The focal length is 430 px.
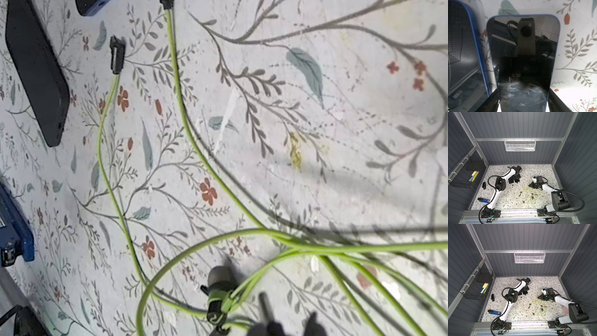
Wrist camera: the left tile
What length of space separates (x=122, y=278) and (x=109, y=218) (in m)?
0.043

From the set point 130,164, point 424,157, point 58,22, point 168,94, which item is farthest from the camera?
point 58,22

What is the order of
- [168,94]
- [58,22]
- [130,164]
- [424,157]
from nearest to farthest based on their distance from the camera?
[424,157] → [168,94] → [130,164] → [58,22]

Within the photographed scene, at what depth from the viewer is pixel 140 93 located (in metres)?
0.281

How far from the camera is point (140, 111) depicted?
28.8 cm

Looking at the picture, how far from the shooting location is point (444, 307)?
13.8 centimetres

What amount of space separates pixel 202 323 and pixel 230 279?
0.054 metres

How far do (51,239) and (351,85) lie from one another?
407 millimetres

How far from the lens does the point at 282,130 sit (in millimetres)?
185

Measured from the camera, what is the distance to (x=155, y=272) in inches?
12.06

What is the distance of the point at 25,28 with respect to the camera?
16.68 inches

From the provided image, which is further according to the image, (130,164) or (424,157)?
(130,164)

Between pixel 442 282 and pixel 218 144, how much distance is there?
0.124 metres

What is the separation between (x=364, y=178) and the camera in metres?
0.155

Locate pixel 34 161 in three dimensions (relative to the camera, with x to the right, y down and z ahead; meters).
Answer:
(-0.196, -0.012, 0.495)

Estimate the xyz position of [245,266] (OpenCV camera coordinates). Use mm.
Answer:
(13, 45, 224)

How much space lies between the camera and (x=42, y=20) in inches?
16.02

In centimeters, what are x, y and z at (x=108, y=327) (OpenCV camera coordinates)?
(-9.0, 11.9, 39.2)

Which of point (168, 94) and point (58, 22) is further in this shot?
point (58, 22)

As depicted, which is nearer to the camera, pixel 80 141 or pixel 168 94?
pixel 168 94

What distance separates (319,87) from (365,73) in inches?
0.87

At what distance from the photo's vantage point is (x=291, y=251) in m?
0.191

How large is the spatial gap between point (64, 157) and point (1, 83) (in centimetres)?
20.9
